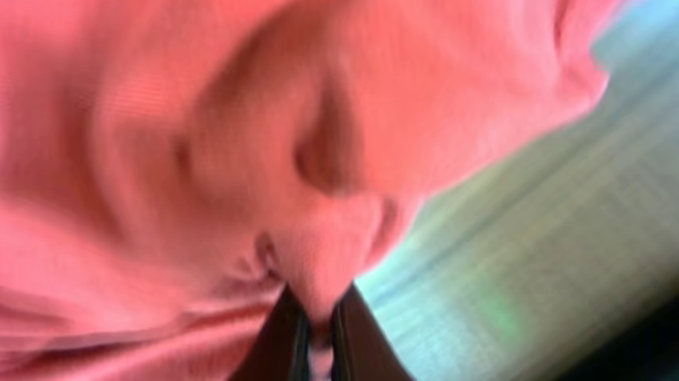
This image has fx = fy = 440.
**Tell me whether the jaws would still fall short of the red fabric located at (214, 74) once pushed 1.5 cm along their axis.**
yes

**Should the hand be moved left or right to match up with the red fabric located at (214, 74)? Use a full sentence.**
With respect to the fingers, the red fabric located at (214, 74) is located on the left.

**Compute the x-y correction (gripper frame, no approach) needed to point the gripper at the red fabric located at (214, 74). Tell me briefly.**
It's 2.9 cm left and 4.0 cm up.

